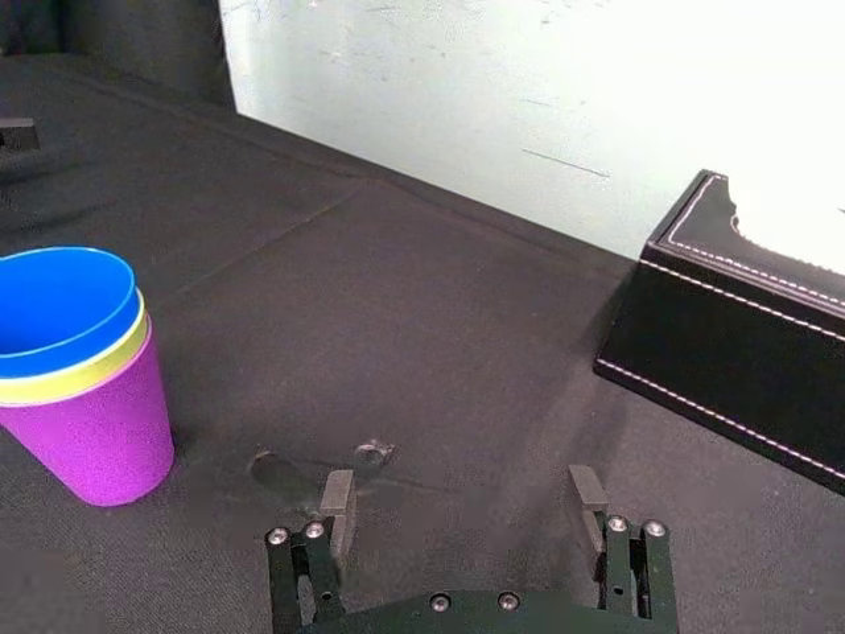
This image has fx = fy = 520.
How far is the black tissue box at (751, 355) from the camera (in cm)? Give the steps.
True size ≈ 10.1 cm
Edge pixels: (715, 429), (798, 261)
Apparent size = sqrt((798 - 715)^2 + (429 - 261)^2) = 187 px
Distance = focal length * true size / apparent size = 520 * 10.1 / 187 = 28.1 cm
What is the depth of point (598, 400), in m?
0.31
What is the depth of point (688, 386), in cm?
29.3
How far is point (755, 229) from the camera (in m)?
0.27
